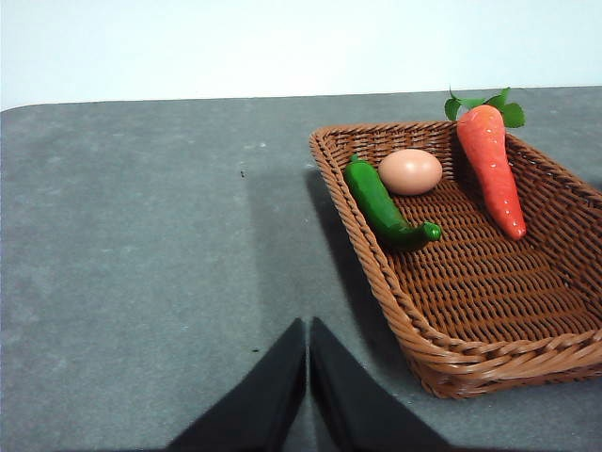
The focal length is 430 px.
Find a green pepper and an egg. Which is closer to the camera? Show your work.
Green pepper: pixel (381, 203), depth ≈ 34.5 cm
Egg: pixel (411, 171), depth ≈ 38.7 cm
Compare the depths: 34.5 < 38.7
Answer: green pepper
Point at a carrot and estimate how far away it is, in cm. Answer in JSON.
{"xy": [491, 165], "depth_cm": 37.5}
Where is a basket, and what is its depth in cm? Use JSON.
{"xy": [489, 358], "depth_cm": 18.6}
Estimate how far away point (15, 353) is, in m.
0.261
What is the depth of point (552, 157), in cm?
52.5
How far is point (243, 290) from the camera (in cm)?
31.2
